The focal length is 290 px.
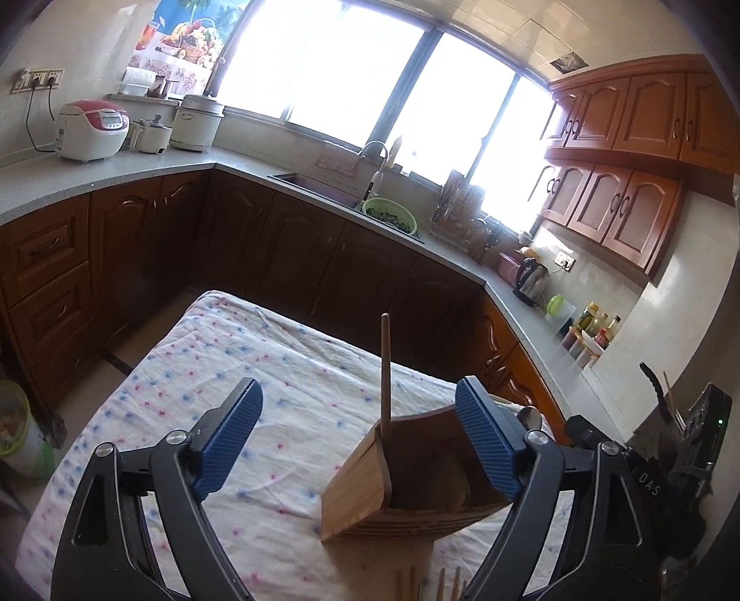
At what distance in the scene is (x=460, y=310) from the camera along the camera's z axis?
4.397ft

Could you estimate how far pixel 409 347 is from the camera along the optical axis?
147.1 centimetres

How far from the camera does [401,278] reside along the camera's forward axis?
1303mm

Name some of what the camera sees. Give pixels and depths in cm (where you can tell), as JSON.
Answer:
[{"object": "wooden utensil holder", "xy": [366, 499], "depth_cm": 16.7}, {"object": "wooden stick", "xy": [385, 370]}, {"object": "grey counter", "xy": [139, 167], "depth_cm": 69.6}]

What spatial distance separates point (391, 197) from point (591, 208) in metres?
1.146

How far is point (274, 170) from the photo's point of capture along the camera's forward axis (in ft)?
4.570

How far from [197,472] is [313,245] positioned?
1.259 metres

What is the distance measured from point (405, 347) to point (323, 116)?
5.199 feet

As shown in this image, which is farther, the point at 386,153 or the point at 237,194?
the point at 386,153

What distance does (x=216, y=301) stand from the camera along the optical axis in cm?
43.7

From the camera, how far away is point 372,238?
1234mm

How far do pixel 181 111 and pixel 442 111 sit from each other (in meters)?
1.591

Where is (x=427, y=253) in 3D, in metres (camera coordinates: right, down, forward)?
(0.320, -0.223, 1.239)

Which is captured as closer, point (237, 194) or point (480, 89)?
point (237, 194)

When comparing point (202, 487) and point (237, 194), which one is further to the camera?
point (237, 194)

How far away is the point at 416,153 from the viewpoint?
1.591 m

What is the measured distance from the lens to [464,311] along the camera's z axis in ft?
4.390

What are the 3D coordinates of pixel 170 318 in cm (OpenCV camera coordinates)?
(-93.6, 7.5, 122.3)
